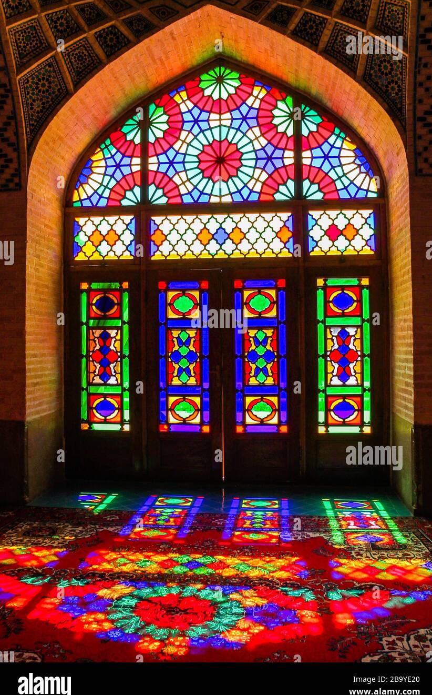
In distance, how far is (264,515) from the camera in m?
4.68

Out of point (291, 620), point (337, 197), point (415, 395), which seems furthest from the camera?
point (337, 197)

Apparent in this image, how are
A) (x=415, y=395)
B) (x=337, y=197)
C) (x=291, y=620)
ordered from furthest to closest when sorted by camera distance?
1. (x=337, y=197)
2. (x=415, y=395)
3. (x=291, y=620)

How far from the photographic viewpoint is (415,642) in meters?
2.70

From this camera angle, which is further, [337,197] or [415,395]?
[337,197]

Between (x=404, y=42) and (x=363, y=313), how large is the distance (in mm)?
2328

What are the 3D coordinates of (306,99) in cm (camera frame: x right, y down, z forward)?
(90, -247, 563)

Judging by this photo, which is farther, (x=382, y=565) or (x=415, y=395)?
(x=415, y=395)

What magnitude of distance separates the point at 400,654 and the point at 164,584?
1.39 metres

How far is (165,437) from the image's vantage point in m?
5.70

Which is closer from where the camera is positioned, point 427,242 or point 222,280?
point 427,242

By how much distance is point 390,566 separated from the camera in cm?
364

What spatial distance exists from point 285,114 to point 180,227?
154cm

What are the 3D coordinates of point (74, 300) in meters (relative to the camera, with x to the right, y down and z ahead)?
(-1.45, -0.49, 5.82)

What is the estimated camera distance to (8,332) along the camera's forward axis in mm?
5079

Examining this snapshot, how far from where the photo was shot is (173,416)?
569 centimetres

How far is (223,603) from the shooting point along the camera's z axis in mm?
3116

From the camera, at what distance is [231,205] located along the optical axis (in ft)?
18.5

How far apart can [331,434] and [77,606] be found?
3.10m

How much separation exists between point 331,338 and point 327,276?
61 cm

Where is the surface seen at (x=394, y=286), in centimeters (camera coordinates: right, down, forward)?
(168, -57, 529)

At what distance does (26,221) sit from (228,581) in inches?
138

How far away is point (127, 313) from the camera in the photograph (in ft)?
18.9
